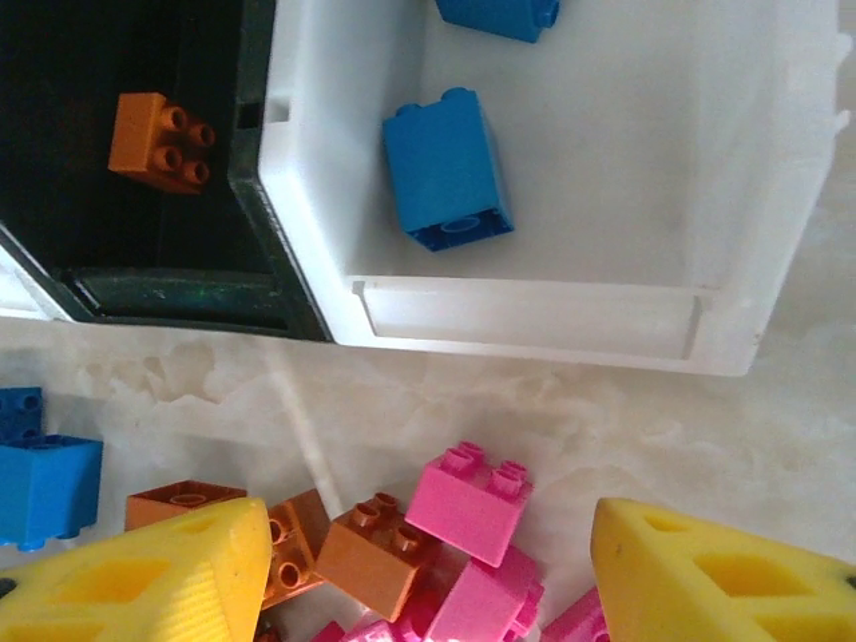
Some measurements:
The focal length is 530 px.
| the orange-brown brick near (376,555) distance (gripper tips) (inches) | 3.2 |
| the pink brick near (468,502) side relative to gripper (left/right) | right |
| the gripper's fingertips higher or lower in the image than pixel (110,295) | lower |
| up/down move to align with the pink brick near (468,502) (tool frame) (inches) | down 1.7 |
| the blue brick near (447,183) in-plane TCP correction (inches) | right 0.2 and up 1.6 |
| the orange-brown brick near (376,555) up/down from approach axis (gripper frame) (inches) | down 2.5 |
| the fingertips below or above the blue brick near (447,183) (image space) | below |
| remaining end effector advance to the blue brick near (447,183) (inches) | 3.8 |
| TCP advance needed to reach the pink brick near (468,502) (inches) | 1.9 |
